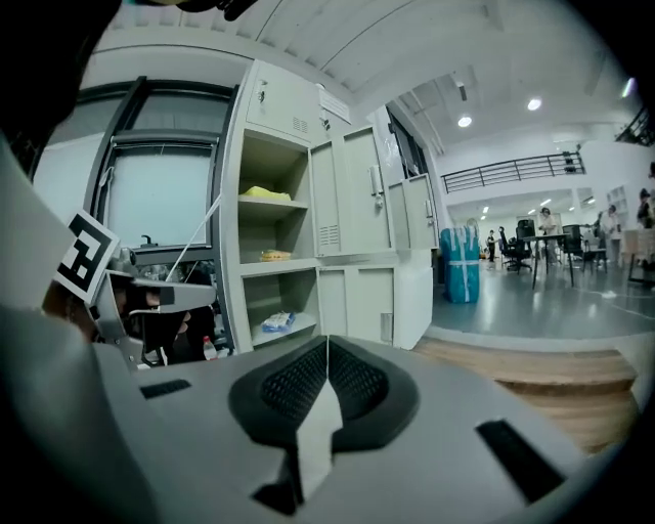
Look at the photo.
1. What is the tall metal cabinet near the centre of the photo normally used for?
It is normally used for storing belongings or supplies in separate compartments.
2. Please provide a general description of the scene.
The photo shows a bright, spacious indoor workspace seen through a wide-angle lens, with a gripper in the foreground. Pale metal furniture with shelves stands near the centre, beside a large window on the left. To the right, a large blue object stands on the floor, and people, tables and chairs are visible in the background beneath a railed upper level.
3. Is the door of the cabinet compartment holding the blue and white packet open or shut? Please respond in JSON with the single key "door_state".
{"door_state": "open"}
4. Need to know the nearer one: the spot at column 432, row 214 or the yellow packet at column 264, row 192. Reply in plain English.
The yellow packet at column 264, row 192 is closer to the camera.
